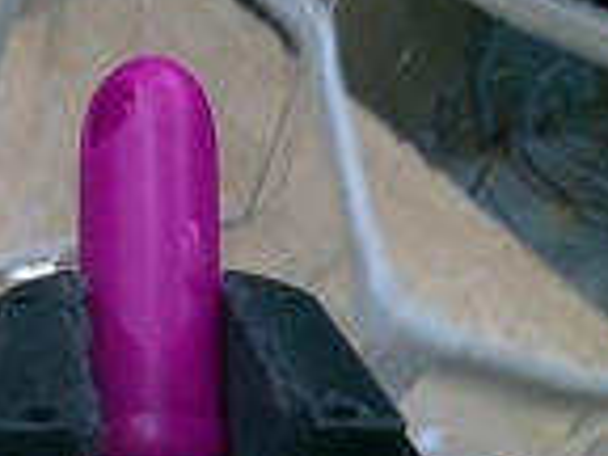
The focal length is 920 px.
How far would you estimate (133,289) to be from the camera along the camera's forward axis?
10.0 cm

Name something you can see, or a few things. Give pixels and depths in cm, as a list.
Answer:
- container (449,200): 59.9 cm
- marker (149,255): 10.3 cm

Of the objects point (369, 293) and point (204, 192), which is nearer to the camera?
point (204, 192)

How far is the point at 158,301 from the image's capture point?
0.099 metres

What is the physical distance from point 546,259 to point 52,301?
51.6cm

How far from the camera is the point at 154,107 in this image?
0.116 meters

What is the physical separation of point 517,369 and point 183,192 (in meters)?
0.088

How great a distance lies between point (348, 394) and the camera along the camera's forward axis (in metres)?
0.079

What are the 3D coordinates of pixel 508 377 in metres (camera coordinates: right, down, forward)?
(0.035, 0.027, 0.175)

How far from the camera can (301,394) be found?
0.078 meters

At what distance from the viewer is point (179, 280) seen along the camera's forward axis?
102 millimetres

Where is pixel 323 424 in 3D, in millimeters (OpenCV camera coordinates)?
(1, 15, 73)

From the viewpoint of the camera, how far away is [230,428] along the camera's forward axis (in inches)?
3.71

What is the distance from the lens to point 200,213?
11.0 cm

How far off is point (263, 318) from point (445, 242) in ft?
1.568
